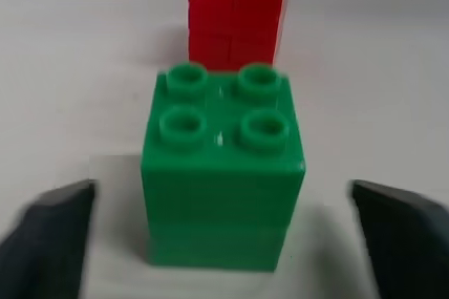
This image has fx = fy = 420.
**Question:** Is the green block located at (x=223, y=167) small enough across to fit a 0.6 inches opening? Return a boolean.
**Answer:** False

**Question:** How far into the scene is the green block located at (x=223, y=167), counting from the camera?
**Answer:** From where the picture was taken, the green block located at (x=223, y=167) is about 7.8 centimeters away.

